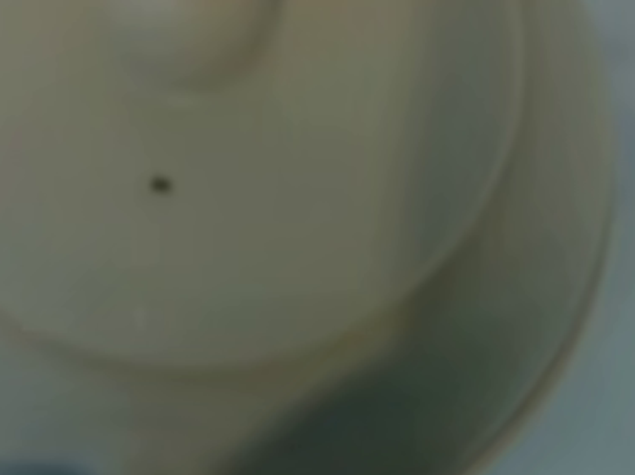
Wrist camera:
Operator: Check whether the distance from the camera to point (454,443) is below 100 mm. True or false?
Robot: False.
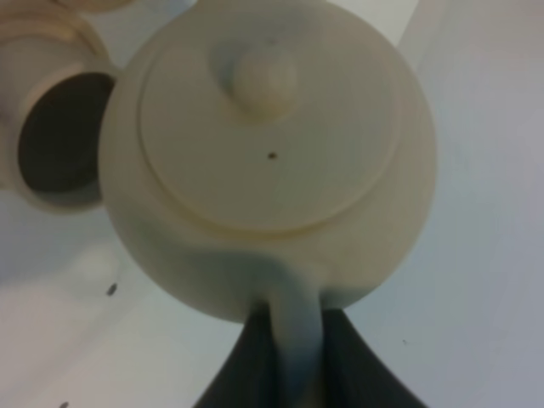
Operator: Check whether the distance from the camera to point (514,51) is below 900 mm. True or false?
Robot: True.
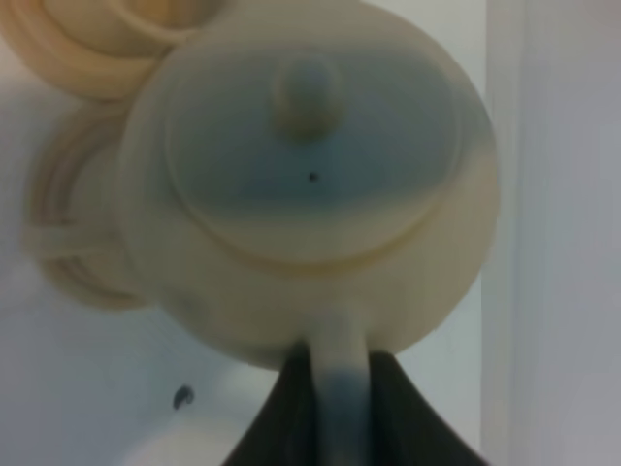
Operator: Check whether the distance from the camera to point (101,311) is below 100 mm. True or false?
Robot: False.
